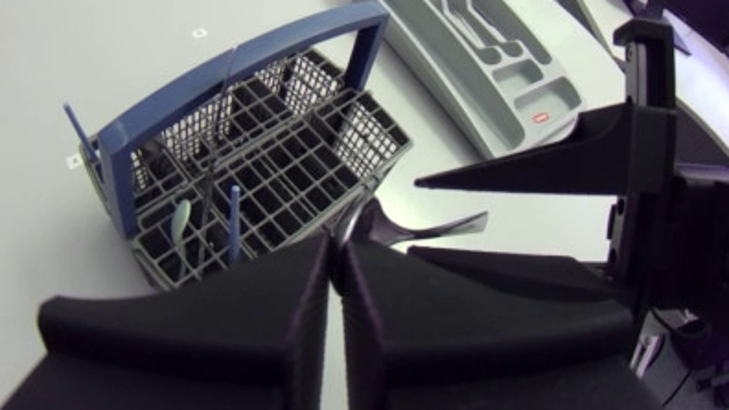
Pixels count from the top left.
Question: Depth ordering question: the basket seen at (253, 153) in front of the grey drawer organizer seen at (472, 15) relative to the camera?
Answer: yes

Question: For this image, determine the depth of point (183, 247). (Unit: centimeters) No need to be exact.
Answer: approx. 24 centimeters

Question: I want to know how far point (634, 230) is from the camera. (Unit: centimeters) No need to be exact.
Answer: approx. 13 centimeters

